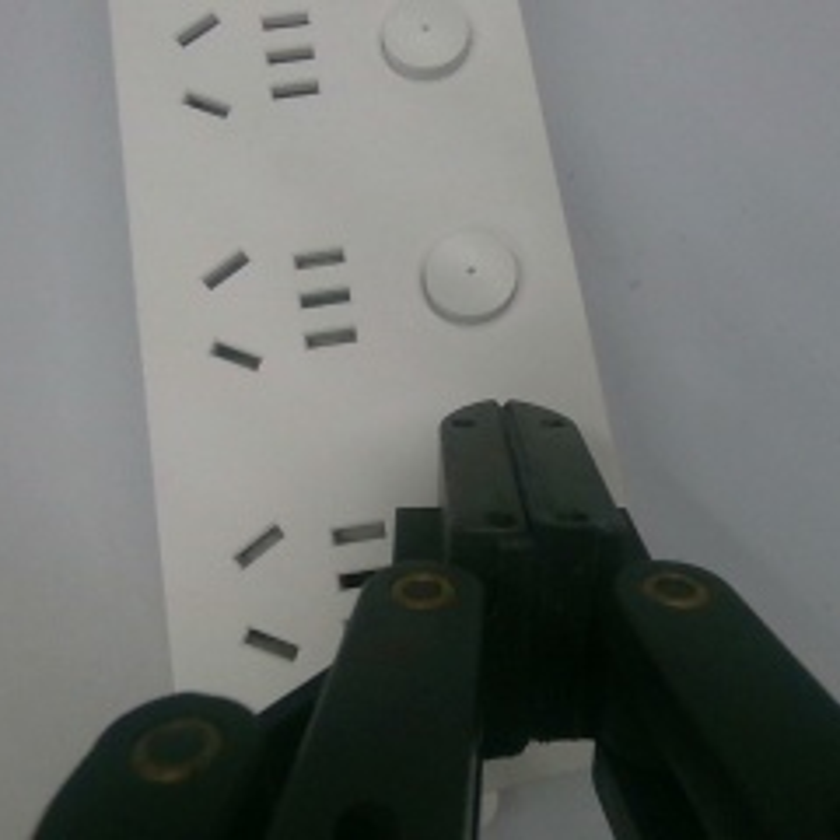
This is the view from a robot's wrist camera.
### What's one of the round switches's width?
approximately 13 millimetres

